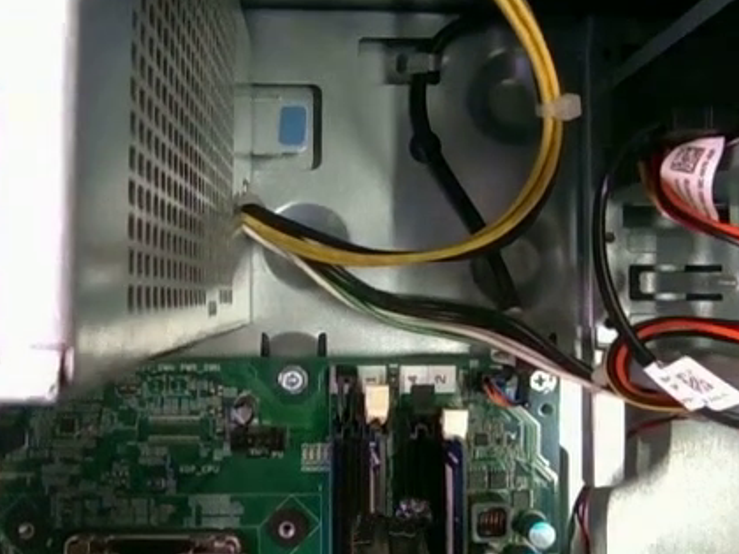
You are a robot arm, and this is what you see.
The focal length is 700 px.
Q: Which of the surface at <210, 155> and the surface at <69, 233> is the camera farther from? Answer in a sentence.
A: Checking the surface at <210, 155> against the surface at <69, 233>, the farther from the camera turns out to be the surface at <210, 155>.
Q: What's the depth to the surface at <410, 174> (meters)? Answer in a sentence.
A: The distance between the lens and the surface at <410, 174> is 0.218 meters.
Q: Please compute the straight-line distance between the surface at <410, 174> and the surface at <175, 528>. Use meters. Answer in a sentence.
A: Taking depth into account, the surface at <410, 174> and the surface at <175, 528> are 0.127 meters apart.
Q: Please tell me the depth of the surface at <43, 192> as seen from the camera. Use meters. Answer in a sentence.
A: From where the picture was taken, the surface at <43, 192> is about 0.062 meters away.
Q: Say how much deeper the surface at <175, 528> sits than the surface at <90, 190>. Use meters. Answer in a sentence.
A: The depth gap between the surface at <90, 190> and the farther surface at <175, 528> is 0.132 meters.
Q: depth from camera for the surface at <317, 197>
Use meters. Answer in a sentence.
A: The image puts the surface at <317, 197> at a depth of 0.216 meters.
